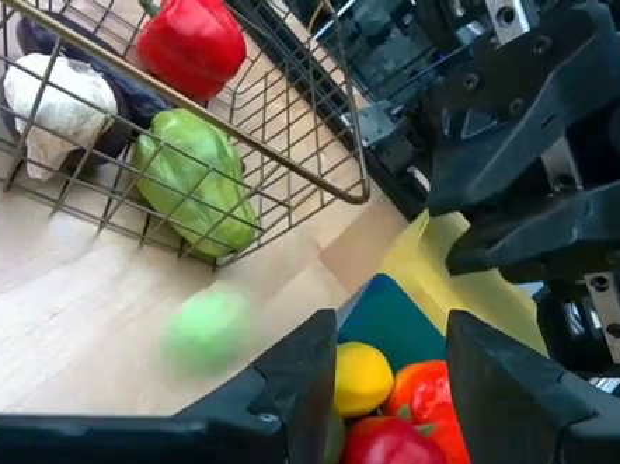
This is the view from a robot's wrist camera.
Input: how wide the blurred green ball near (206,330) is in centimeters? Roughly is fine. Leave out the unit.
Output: 5
